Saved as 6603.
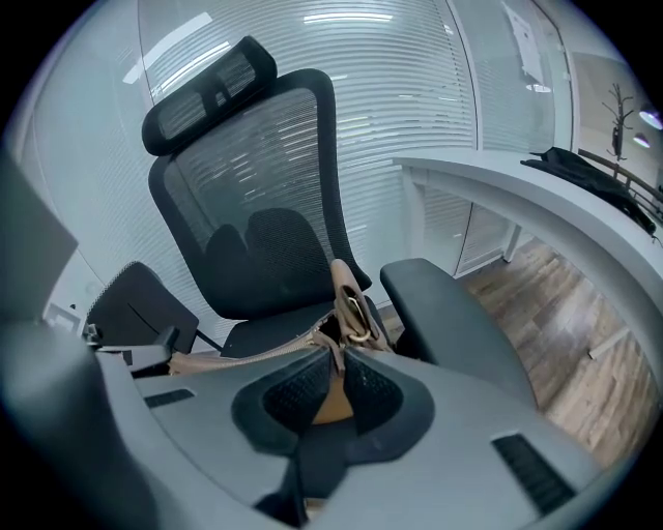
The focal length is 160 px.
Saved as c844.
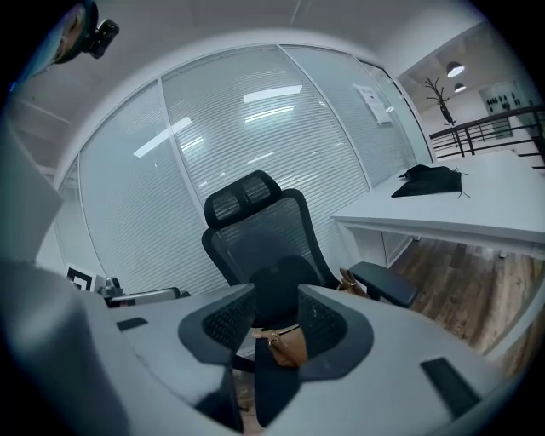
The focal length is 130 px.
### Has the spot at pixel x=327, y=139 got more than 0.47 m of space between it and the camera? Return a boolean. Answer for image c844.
true

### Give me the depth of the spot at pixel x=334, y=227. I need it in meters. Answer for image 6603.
around 0.319 m

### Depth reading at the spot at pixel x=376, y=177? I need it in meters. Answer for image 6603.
around 0.467 m

